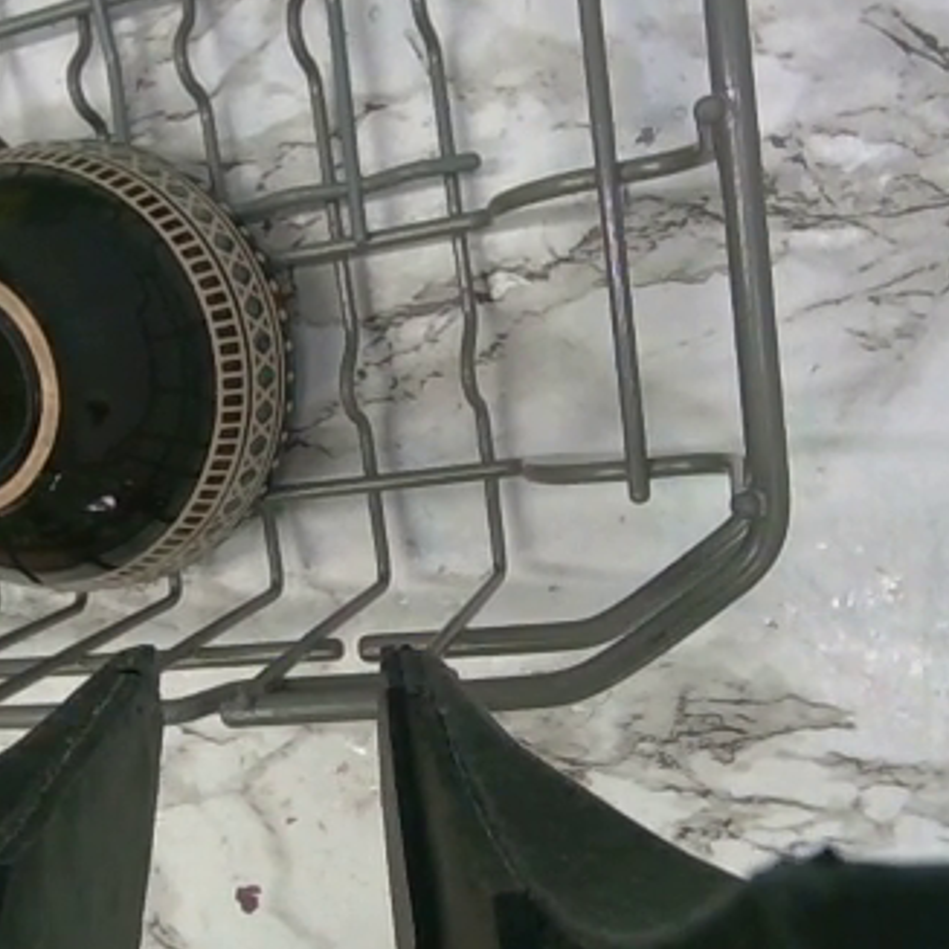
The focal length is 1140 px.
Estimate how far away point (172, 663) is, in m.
0.31
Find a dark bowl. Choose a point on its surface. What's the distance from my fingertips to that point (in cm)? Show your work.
Where the fingertips would meet: at (274, 674), depth ≈ 14.9 cm
Dark bowl: at (68, 355), depth ≈ 23.1 cm
Forward = object depth − fingertip depth = 23.1 − 14.9 = 8.2 cm
Right of the fingertips ≈ -4.5 cm
Down from the fingertips ≈ -5.4 cm
Straight-line distance = √(forward² + right² + down²) = √(8.2² + (-4.5)² + (-5.4)²) = 10.8 cm
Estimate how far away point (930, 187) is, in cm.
23.6
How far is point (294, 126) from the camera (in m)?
0.28
